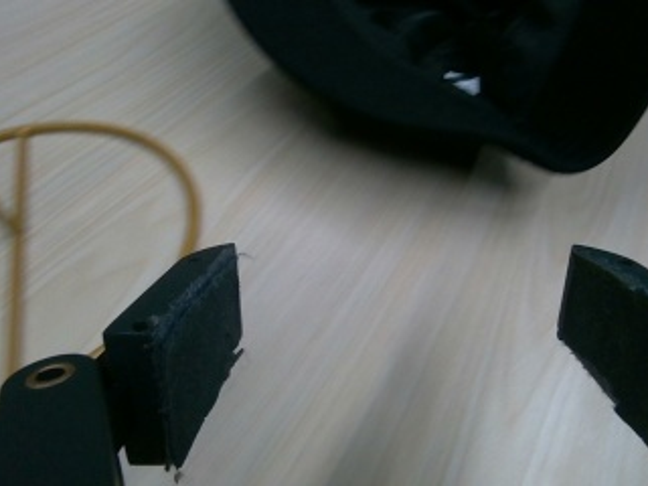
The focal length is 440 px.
Query: I want to know how far the spot at pixel (49,82) is from the camera. [centimetres] Just the number.
Result: 28.0
Query: What is the distance between the camera and the spot at pixel (312,438) in centimetres? Just the number.
Result: 15.7
Query: What's the depth of the spot at pixel (270,369) in this frame in centimetres? Just the number.
Result: 17.3
